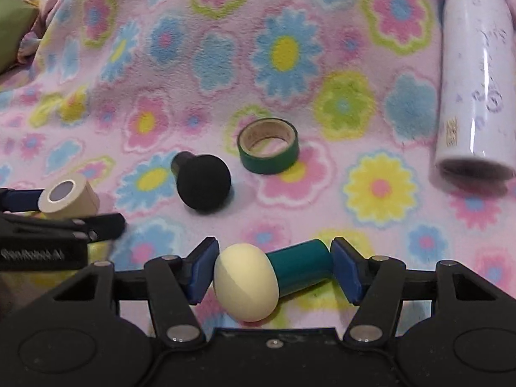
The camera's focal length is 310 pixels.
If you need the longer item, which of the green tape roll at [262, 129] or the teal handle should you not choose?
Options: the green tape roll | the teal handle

the teal handle

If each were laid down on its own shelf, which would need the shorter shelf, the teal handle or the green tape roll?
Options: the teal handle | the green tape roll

the teal handle

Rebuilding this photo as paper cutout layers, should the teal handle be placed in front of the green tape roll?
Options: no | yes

yes

